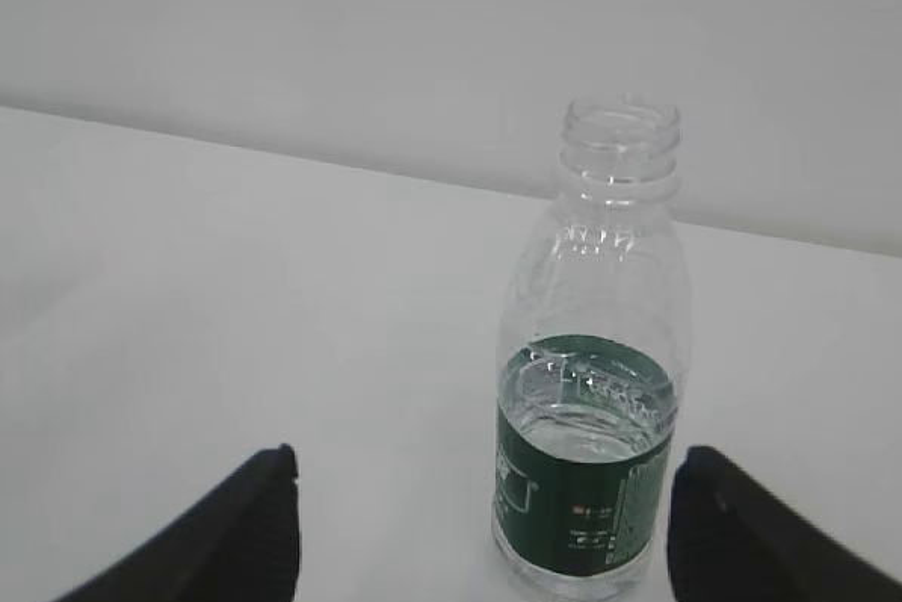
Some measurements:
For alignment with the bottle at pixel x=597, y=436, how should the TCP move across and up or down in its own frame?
Right: 3.5 centimeters, down: 4.7 centimeters.
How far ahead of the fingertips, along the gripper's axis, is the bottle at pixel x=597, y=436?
8.1 centimeters.
